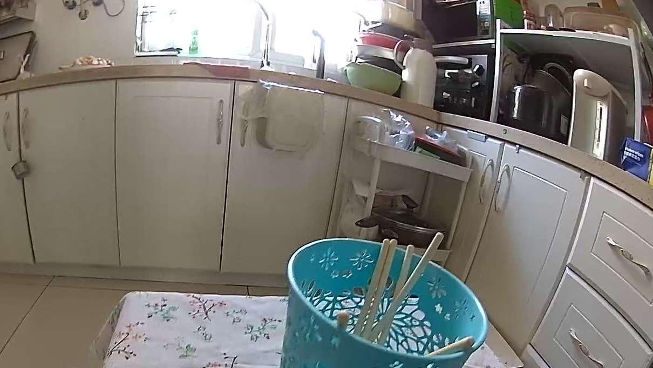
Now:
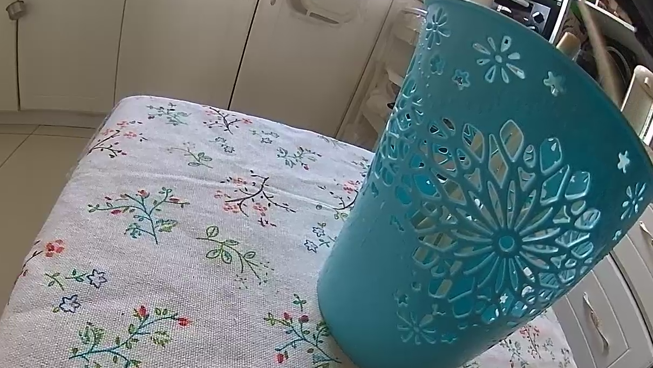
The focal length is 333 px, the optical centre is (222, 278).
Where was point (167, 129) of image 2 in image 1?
[162, 326]
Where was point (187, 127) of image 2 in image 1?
[177, 322]
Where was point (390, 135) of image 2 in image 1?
[281, 354]
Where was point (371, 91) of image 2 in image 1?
[344, 207]
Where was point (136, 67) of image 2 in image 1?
[134, 221]
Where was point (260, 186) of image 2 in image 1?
[231, 366]
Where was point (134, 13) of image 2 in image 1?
[125, 171]
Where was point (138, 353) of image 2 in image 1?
out of view
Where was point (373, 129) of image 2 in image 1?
hidden
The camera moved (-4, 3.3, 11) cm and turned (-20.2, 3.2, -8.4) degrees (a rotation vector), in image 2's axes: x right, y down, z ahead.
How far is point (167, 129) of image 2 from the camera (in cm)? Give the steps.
Match in image 1: (162, 326)
Lens distortion: too large to triangulate
Depth by eye: about 24.3 cm
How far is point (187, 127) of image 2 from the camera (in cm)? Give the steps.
Match in image 1: (177, 322)
Lens distortion: too large to triangulate
Depth by eye: about 25.2 cm
